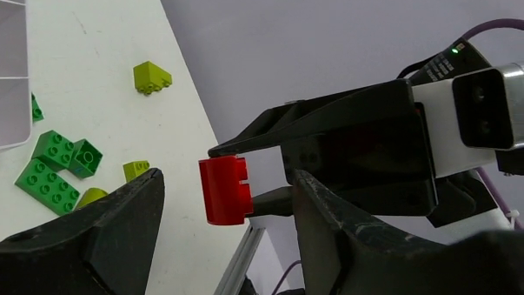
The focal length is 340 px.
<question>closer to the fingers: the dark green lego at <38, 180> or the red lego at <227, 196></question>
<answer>the red lego</answer>
